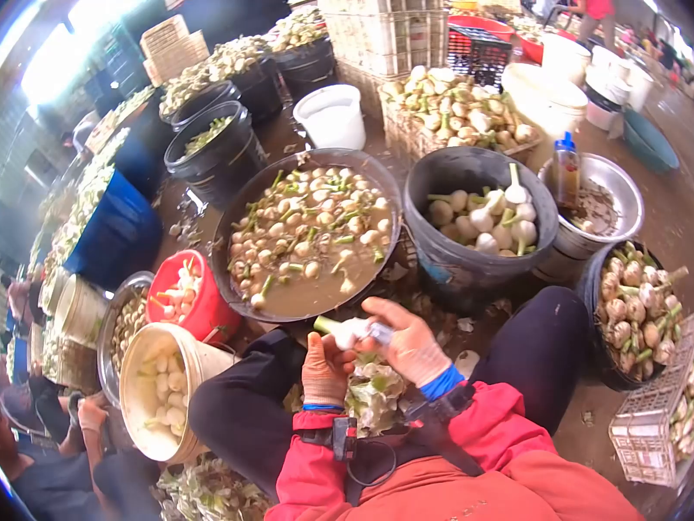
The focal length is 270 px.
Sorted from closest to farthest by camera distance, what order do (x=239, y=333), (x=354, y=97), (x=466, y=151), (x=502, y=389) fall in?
1. (x=502, y=389)
2. (x=466, y=151)
3. (x=239, y=333)
4. (x=354, y=97)

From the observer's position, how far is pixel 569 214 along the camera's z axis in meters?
0.567

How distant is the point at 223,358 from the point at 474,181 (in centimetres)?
77.3

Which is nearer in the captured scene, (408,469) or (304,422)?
(408,469)

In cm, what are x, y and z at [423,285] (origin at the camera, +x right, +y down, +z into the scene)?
(22.8, 7.5, 77.5)

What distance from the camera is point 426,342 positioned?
0.347 m

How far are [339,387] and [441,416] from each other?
0.566ft

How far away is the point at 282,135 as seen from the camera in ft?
4.517

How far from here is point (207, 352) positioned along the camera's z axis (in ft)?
1.649

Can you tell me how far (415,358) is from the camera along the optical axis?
337mm

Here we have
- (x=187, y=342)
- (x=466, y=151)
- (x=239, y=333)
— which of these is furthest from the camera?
(x=239, y=333)

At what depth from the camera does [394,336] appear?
36.2 centimetres

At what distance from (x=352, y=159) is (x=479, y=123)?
1.430 feet

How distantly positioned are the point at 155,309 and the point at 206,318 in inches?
8.29

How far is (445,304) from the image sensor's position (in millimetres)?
741

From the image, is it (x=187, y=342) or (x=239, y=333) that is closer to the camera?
(x=187, y=342)

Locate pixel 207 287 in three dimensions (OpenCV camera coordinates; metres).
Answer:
(-0.396, 0.075, 0.688)

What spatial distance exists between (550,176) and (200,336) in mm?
1071

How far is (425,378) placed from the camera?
0.339 meters

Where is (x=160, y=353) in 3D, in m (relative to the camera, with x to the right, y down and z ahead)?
(-0.484, 0.234, 0.540)

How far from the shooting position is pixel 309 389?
38.9 cm

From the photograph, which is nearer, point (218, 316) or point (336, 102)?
point (218, 316)

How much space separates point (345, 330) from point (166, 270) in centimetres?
72.2
